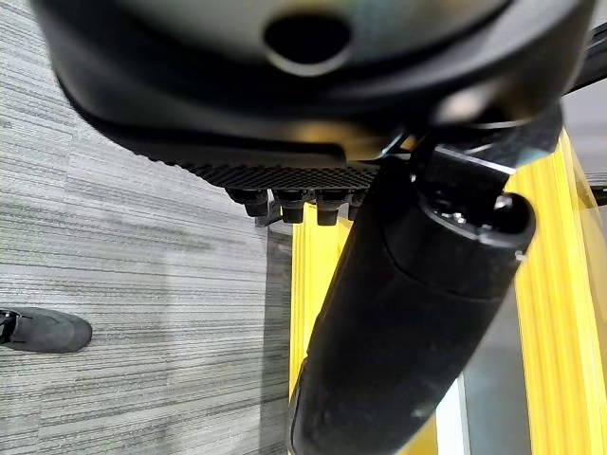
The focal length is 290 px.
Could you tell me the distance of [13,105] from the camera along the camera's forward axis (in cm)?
47.9

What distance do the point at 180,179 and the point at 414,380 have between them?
0.669m

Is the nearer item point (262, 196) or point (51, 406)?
point (262, 196)

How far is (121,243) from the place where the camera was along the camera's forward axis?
54.6 centimetres

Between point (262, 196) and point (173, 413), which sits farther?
point (173, 413)

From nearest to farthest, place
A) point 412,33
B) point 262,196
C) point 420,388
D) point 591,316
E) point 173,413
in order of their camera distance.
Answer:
1. point 412,33
2. point 420,388
3. point 262,196
4. point 591,316
5. point 173,413

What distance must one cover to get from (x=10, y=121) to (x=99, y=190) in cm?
16.8

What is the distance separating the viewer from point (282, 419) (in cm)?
71.0

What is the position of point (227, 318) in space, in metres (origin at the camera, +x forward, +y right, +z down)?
(0.655, -0.206, 0.181)

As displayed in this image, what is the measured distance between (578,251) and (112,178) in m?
0.711

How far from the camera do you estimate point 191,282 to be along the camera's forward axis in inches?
24.16

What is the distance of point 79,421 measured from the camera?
18.66 inches

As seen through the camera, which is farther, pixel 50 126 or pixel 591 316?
pixel 50 126

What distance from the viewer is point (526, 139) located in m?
0.054

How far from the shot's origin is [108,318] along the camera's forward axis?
1.700 ft

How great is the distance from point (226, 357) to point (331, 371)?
2.129ft

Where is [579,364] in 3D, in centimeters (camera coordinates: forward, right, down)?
(24.7, 22.9, 10.9)

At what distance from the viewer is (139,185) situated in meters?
0.579

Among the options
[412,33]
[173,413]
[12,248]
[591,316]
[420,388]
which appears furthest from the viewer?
[173,413]

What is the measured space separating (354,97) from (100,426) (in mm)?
680

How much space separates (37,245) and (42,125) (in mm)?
214

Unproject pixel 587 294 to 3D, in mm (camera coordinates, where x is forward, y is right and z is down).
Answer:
(255, 243, 49)

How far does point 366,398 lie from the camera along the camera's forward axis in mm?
71
